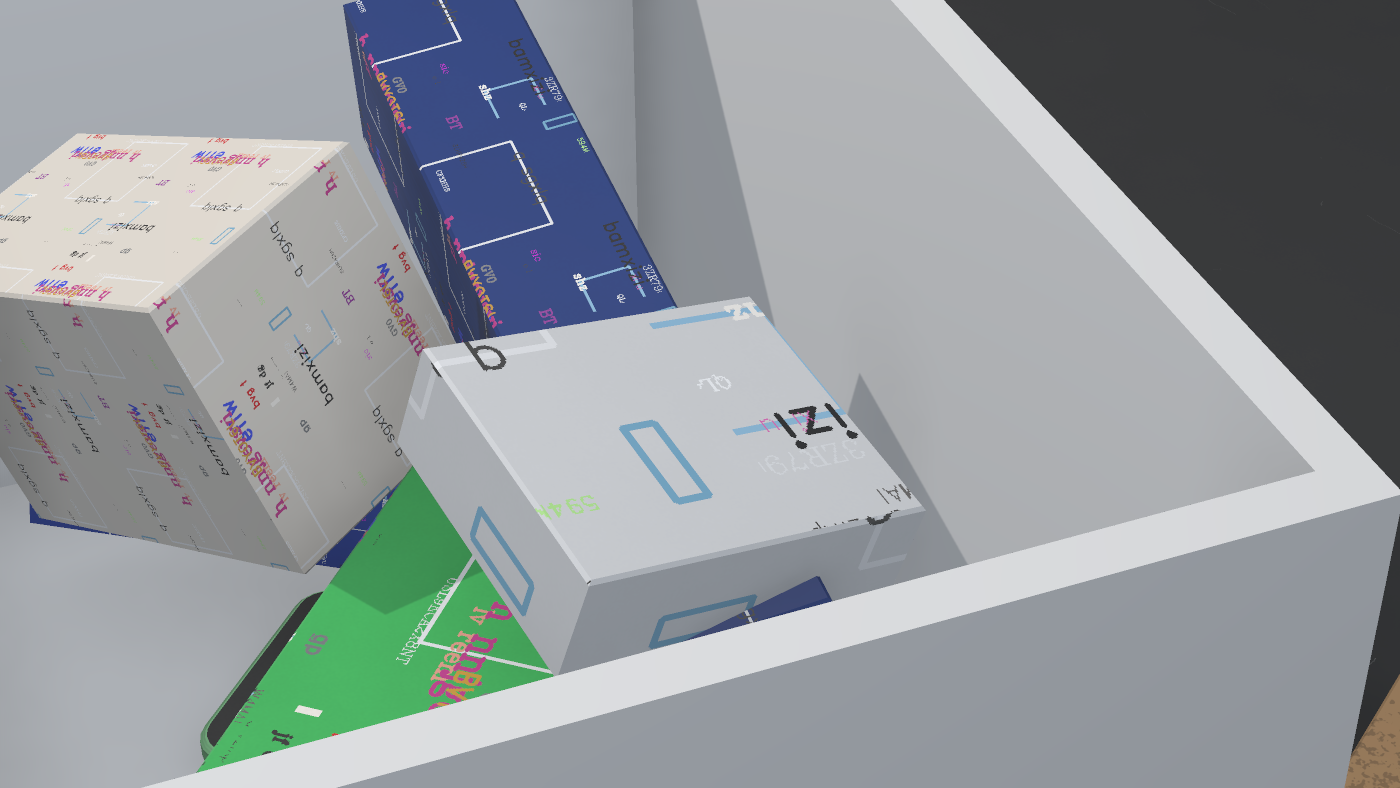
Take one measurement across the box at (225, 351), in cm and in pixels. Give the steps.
True size ≈ 9.7 cm
Edges: (219, 555), (232, 138)
Size in pixels = √((232 - 219)² + (555 - 138)²) = 417 px
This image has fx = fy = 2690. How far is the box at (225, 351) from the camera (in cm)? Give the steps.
Depth = focal length × true size / size in pixels = 2690 × 9.7 / 417 = 62.6 cm
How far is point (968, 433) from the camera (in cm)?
62.9
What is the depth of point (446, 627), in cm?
56.7
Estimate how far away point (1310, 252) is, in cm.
91.8
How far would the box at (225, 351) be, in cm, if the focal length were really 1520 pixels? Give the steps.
Depth = focal length × true size / size in pixels = 1520 × 9.7 / 417 = 35.4 cm
